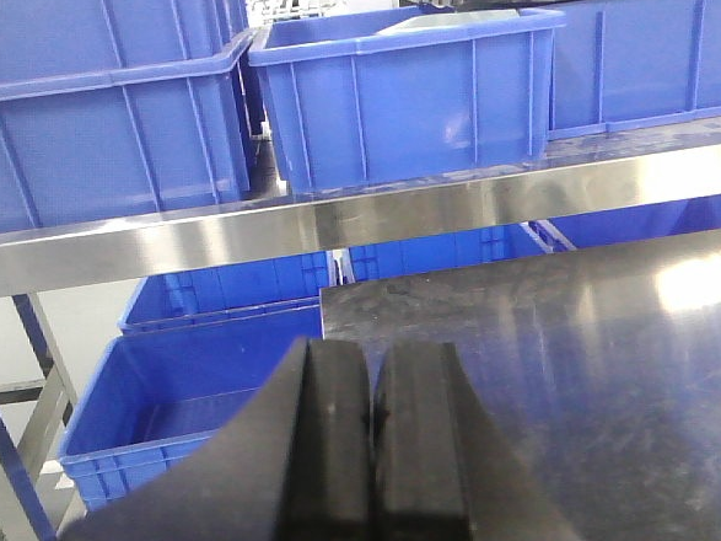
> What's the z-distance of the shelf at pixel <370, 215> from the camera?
656 mm
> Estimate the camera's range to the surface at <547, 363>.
512 mm
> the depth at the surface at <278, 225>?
650 mm
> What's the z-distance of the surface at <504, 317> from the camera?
585 mm
